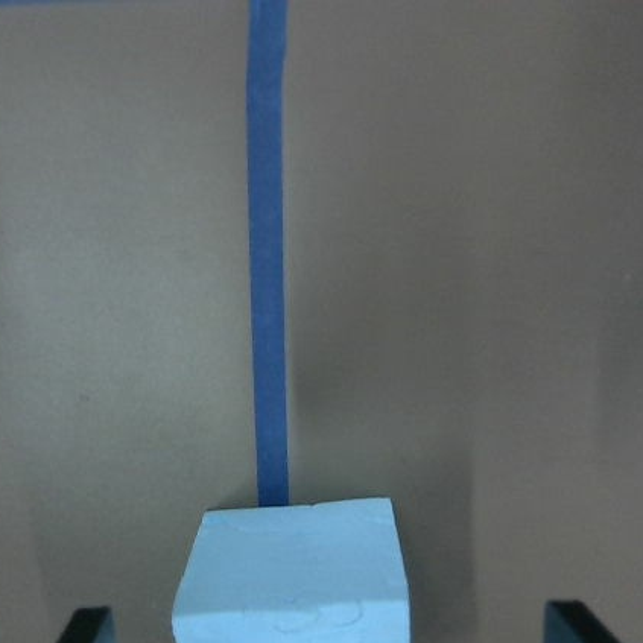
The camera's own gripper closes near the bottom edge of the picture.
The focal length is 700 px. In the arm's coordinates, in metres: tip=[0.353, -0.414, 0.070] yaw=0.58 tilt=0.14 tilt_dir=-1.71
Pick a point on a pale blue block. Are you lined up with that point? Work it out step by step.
Pale blue block: at (291, 622)
Where the gripper would land: (328, 531)
Gap right in the image ≈ -0.010 m
Gap up in the image ≈ -0.011 m
Image right, in the arm's axes = (cos(yaw), sin(yaw)) = (cos(0.58), sin(0.58)) = (0.836, 0.548)
Image up, in the arm's axes = (-sin(yaw), cos(yaw)) = (-0.548, 0.836)
Move = gap right × image right + gap up × image up = -0.010 × (0.836, 0.548) + (-0.011) × (-0.548, 0.836) = (-0.002, -0.015) m
Target = tip + move = (0.353, -0.414) + (-0.002, -0.015) = (0.351, -0.429) m
Distance to move = √((-0.002)² + (-0.015)²) = 0.015 m
Lined up (within 0.02 m)? 0.015 < 0.02, so yes
